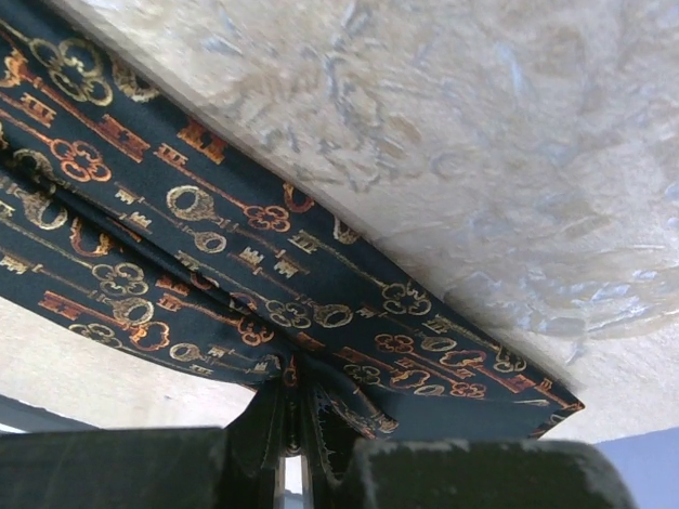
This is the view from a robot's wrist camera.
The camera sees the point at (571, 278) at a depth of 11.0cm.
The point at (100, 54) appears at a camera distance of 7.0cm.
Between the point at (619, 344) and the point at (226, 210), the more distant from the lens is the point at (619, 344).
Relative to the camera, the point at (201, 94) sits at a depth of 7.6cm.
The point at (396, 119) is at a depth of 8.0cm.
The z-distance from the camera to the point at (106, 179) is 8.8cm.
